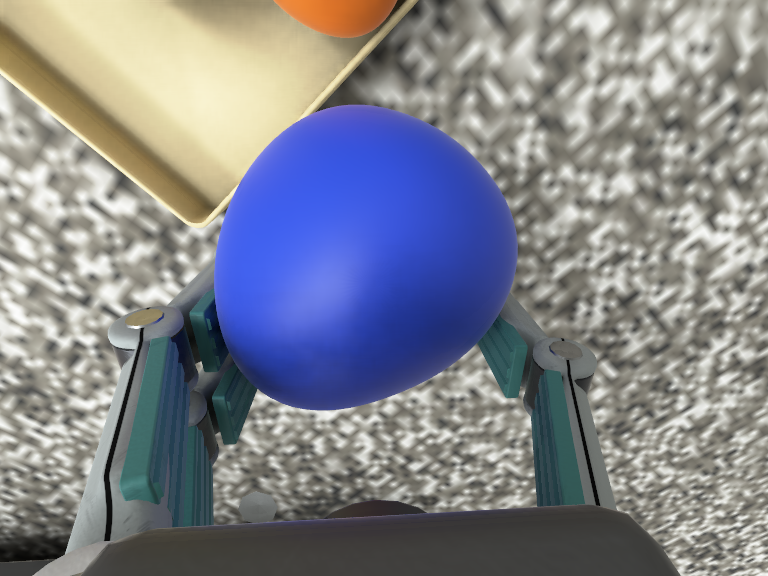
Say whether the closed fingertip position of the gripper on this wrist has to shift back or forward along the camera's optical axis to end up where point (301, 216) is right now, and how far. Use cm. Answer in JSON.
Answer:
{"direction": "back", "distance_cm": 6.3}

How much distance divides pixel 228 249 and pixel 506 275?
6.2 centimetres

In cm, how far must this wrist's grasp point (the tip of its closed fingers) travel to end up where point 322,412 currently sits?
23.3

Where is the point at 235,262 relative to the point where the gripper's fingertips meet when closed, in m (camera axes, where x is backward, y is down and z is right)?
(0.054, -0.015, -0.024)

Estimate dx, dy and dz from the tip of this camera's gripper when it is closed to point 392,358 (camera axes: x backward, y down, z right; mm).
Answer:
(56, 4, 8)

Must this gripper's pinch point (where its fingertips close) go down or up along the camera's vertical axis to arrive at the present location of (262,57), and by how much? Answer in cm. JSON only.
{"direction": "up", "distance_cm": 13.6}

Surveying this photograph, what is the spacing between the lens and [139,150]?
0.226 m

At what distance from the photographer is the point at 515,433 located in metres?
0.363

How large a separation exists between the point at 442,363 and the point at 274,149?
6.2 cm

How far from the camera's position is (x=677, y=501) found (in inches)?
16.81

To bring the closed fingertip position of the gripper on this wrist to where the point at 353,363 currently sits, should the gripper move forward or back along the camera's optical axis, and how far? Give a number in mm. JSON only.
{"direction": "back", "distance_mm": 59}

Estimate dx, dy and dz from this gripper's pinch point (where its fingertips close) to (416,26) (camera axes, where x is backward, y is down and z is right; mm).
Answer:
(-79, -153, 24)

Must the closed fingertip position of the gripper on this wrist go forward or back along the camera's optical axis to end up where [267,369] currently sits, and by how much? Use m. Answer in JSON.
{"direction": "back", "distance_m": 0.054}

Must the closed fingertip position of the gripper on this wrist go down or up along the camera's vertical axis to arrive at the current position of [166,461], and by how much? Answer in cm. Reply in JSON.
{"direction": "down", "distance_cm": 1.7}

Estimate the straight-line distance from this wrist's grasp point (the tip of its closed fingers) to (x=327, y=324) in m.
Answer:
0.063

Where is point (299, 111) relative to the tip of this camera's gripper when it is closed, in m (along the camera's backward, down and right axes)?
(-0.092, -0.112, -0.043)

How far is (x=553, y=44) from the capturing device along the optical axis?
219mm

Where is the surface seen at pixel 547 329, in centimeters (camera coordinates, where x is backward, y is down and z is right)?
(-31.0, 3.3, 13.1)

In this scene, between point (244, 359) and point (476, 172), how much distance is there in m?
0.063

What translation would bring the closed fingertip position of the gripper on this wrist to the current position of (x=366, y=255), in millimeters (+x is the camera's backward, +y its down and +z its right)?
(66, -15, 3)
